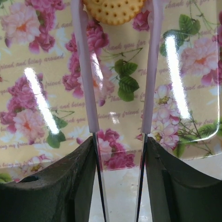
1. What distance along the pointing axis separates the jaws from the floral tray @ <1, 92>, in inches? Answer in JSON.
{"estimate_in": 2.0}
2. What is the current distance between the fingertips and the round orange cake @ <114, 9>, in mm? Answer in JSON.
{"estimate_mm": 96}
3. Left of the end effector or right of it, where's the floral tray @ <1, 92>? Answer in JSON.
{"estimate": "left"}
